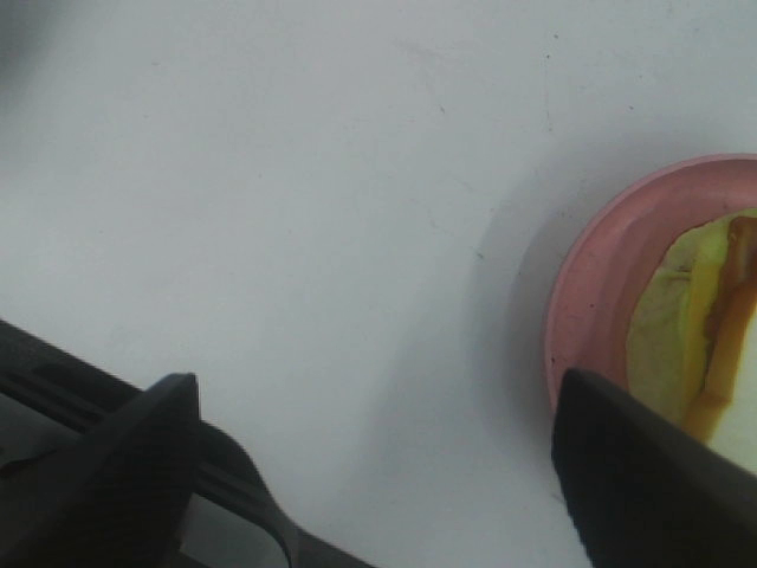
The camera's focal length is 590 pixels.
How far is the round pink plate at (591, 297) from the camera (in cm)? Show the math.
Physical size ≈ 13.9 cm
Edge pixels: (549, 389), (714, 156)
Apparent size = √((714 - 549)² + (389 - 156)²) = 286 px
Depth = focal length × physical size / apparent size = 590 × 13.9 / 286 = 28.7 cm
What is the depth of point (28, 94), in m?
0.32
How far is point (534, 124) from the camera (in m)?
0.32
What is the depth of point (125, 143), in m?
0.31
